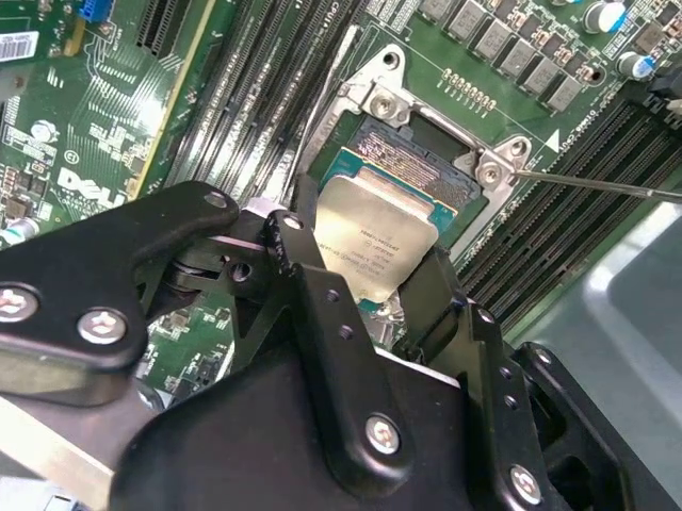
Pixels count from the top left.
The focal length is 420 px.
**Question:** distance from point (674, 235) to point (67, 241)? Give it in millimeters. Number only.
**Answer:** 196

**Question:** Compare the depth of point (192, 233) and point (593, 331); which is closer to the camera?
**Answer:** point (192, 233)

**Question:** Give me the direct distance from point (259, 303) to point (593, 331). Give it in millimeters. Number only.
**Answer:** 138

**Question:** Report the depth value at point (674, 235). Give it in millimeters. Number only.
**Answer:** 160

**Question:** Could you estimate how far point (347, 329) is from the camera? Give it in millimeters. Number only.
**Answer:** 79

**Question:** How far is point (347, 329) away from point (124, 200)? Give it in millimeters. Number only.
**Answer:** 128

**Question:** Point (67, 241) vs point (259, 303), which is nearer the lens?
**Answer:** point (67, 241)

